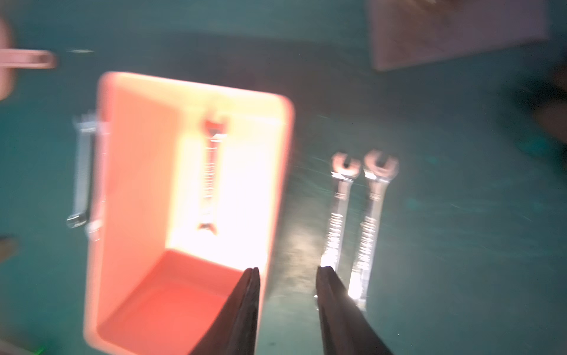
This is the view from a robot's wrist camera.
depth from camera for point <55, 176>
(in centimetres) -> Approximately 28.7 cm.
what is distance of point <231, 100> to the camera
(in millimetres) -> 213 mm or so.
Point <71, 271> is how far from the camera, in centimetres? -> Point <71, 271> sits about 29.6 cm away.
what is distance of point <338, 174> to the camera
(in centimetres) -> 21.7 cm, roughly.
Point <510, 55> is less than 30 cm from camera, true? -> Yes.
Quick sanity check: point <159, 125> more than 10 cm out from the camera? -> Yes.
